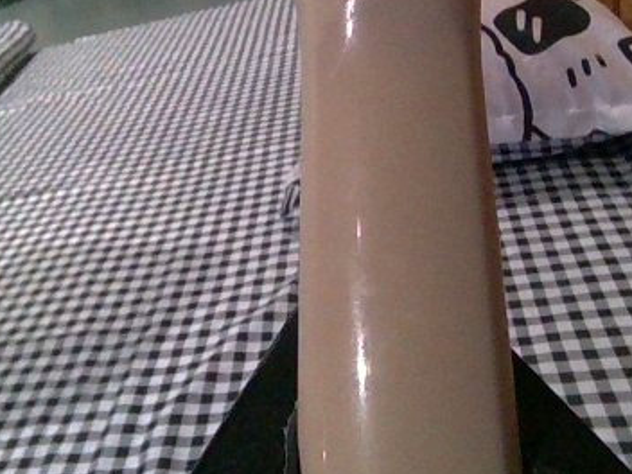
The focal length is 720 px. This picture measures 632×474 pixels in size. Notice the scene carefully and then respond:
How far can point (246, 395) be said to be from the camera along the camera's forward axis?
0.09 metres

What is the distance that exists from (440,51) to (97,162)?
98.2 centimetres

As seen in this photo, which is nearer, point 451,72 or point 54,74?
point 451,72

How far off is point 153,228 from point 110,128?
0.34 meters

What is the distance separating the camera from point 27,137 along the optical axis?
115.2 cm

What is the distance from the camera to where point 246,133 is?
984 mm

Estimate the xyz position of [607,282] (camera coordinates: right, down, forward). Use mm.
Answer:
(238, 37, 585)

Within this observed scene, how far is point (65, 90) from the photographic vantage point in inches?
50.90

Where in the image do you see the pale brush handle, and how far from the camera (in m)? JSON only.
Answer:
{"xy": [395, 96], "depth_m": 0.086}

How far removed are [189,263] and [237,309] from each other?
110 millimetres

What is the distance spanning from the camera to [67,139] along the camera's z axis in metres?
1.11

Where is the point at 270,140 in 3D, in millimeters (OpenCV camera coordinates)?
(-62, -130, 955)

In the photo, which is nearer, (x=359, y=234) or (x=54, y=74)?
(x=359, y=234)

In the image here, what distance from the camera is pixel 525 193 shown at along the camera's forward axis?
72.0 cm

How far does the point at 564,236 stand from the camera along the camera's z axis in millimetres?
648

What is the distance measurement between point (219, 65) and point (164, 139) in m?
0.25

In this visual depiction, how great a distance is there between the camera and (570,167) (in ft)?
2.42

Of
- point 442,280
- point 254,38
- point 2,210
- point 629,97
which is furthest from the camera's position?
point 254,38
